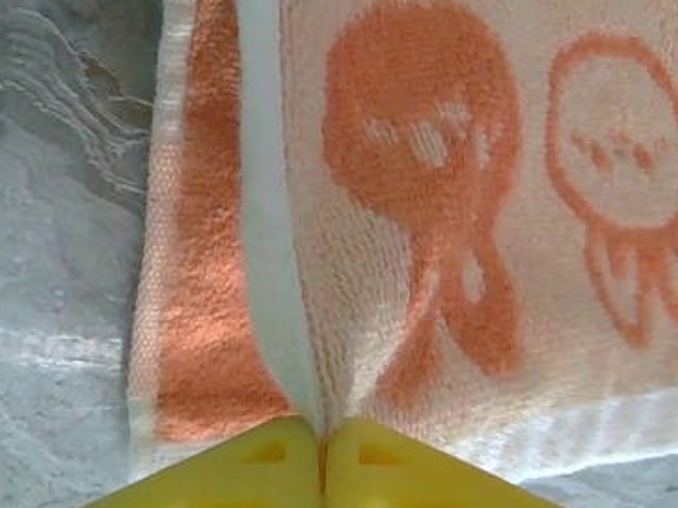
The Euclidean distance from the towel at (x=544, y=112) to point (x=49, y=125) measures 3.9 inches.
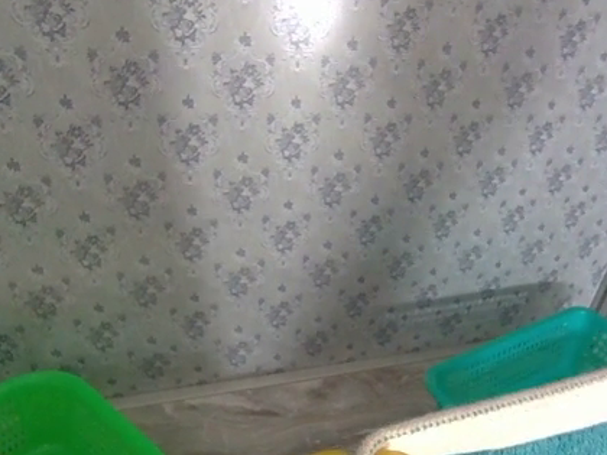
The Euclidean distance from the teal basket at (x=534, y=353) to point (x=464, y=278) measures 6.1 inches.
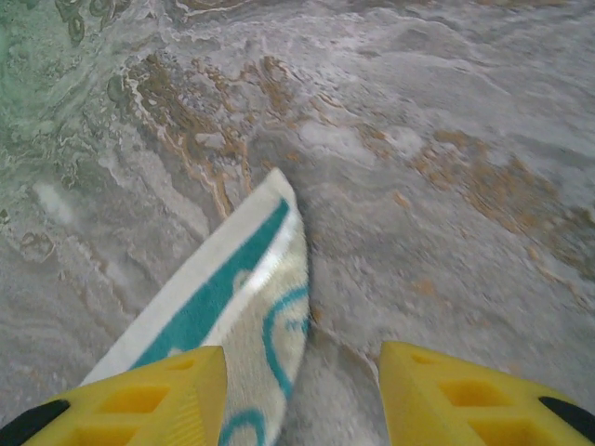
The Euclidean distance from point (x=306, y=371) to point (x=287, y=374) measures 0.4 inches.
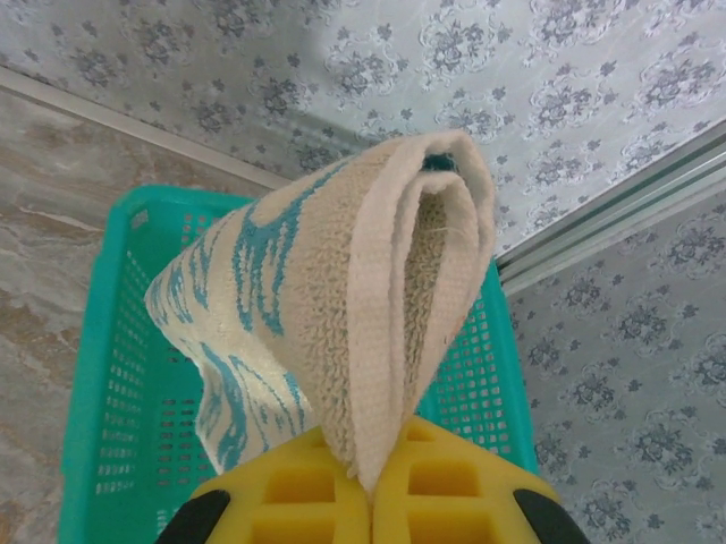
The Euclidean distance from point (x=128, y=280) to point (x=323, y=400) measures 11.9 inches.
